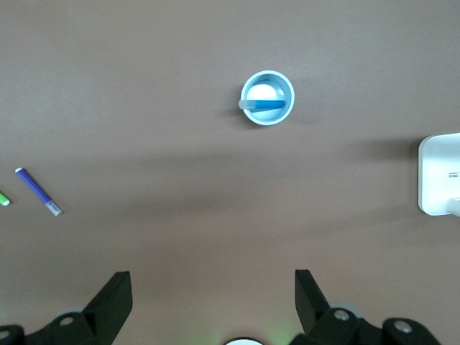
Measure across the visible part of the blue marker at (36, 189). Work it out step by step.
Physical span ≈ 13.3 cm
Endpoints: (17, 168), (59, 213)
Span in pixels = √((59 − 17)² + (213 − 168)²) = 62 px
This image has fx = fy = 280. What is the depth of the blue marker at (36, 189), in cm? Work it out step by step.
Distance from the camera = focal length × physical span ÷ span in pixels = 280 × 13.3 ÷ 62 = 60.1 cm
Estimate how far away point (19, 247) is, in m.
0.666
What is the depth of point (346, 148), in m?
0.572
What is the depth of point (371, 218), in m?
0.601
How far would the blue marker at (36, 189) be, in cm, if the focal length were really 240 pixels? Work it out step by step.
Distance from the camera = focal length × physical span ÷ span in pixels = 240 × 13.3 ÷ 62 = 51.5 cm
